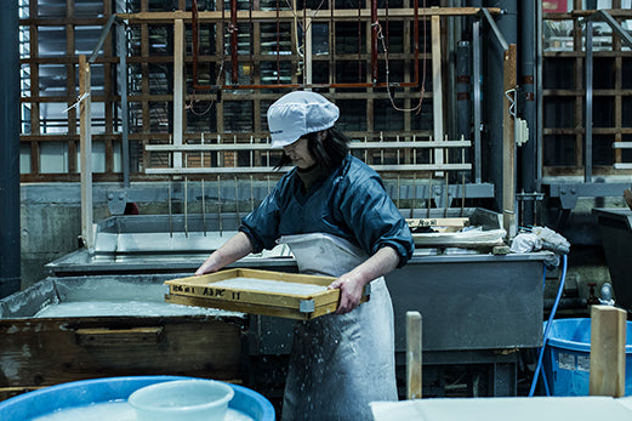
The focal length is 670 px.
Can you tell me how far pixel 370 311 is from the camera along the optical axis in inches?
99.8

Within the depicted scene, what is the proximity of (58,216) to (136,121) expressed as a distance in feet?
3.13

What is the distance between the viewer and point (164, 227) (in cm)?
447

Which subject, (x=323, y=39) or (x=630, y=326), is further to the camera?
(x=323, y=39)

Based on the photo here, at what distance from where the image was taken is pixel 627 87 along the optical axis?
17.9 ft

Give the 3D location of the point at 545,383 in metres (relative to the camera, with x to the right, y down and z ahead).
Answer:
(1.22, 0.92, 3.61)

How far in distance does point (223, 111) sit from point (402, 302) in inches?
103

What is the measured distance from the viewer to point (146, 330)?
247 cm

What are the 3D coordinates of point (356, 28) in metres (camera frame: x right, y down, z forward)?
(0.32, -1.44, 5.31)

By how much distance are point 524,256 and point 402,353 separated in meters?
0.76

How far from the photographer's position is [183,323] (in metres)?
2.52

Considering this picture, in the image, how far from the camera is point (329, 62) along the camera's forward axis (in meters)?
5.27

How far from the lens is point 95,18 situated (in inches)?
203

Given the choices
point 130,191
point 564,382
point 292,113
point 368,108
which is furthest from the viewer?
point 368,108

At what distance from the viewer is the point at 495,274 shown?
3299 mm

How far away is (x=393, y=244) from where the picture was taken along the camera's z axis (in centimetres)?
228

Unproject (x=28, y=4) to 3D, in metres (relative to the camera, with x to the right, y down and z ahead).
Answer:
(-2.26, -1.62, 5.21)

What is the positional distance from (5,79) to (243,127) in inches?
68.8

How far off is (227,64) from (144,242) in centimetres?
180

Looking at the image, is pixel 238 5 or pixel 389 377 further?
pixel 238 5

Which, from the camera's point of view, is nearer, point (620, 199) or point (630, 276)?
point (630, 276)

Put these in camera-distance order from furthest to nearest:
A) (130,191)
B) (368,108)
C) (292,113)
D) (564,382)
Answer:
(368,108)
(130,191)
(564,382)
(292,113)

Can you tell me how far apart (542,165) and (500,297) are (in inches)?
94.8
